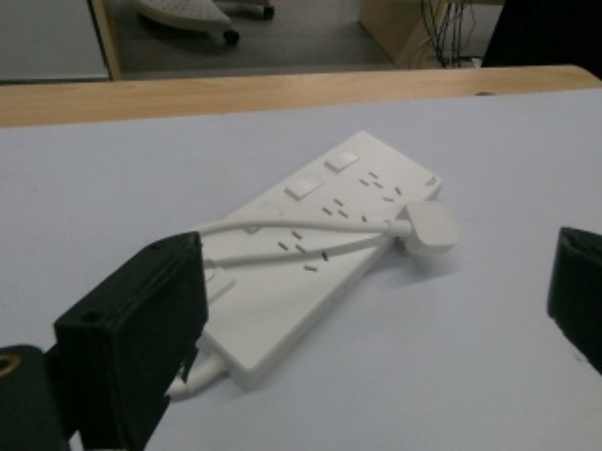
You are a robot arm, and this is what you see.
Would the spot at 241,365 be farther from the viewpoint than the power strip at 313,254?
No.
Would the spot at 237,108 be farther from the viewpoint than the spot at 478,354?
Yes.
Would the spot at 503,166 be farther from the viewpoint than the spot at 388,47?
No.
